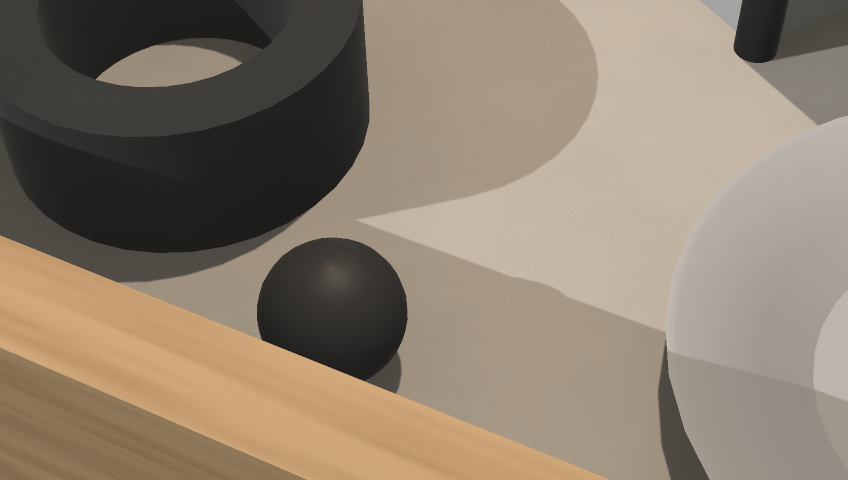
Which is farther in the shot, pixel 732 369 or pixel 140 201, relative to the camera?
pixel 140 201

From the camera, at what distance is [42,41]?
0.400m

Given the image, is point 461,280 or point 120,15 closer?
point 461,280

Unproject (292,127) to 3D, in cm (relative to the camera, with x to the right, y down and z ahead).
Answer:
(-3.7, -3.2, 39.3)

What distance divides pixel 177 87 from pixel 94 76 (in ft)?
0.274

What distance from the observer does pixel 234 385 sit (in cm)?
22.6

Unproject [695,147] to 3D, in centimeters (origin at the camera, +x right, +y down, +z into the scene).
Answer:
(8.4, -2.9, 43.5)

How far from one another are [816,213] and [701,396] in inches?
3.13

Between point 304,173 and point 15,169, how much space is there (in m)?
0.090

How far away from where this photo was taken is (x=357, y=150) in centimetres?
43.4

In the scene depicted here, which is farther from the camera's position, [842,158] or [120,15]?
[120,15]

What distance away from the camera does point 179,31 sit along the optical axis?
0.470 meters

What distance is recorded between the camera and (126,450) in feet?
0.781

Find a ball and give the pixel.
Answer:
(334, 306)

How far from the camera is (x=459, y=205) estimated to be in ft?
1.381

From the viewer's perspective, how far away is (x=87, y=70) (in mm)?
455

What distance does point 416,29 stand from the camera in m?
0.474

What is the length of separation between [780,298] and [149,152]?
0.580 ft
